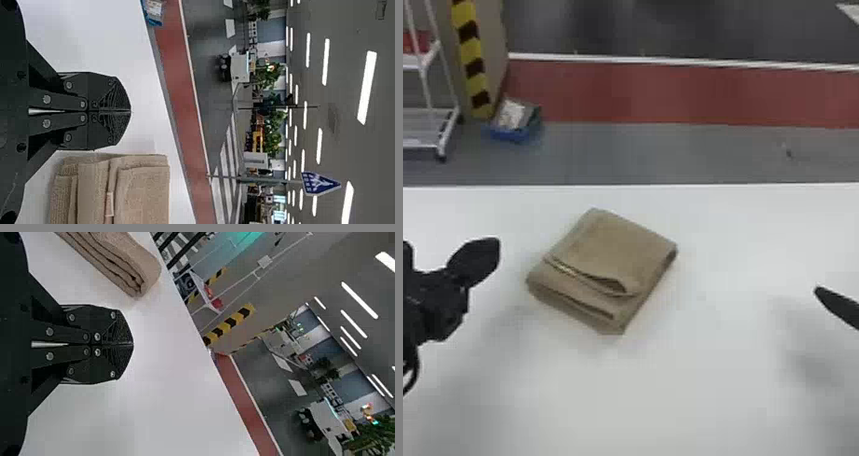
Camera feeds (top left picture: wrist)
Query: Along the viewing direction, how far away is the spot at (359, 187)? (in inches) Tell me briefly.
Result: The distance from the camera to the spot at (359, 187) is 155.8 inches.
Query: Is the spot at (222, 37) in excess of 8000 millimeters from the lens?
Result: no
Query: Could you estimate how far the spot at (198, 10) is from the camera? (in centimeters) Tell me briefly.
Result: The camera sees the spot at (198, 10) at a depth of 357.8 centimeters.
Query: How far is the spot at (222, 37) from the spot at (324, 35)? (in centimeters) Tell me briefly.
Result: The spot at (222, 37) and the spot at (324, 35) sit about 294.0 centimeters from each other.
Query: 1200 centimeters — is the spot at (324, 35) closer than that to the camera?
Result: yes
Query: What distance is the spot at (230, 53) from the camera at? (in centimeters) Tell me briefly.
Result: The z-distance from the camera to the spot at (230, 53) is 674.8 centimeters.
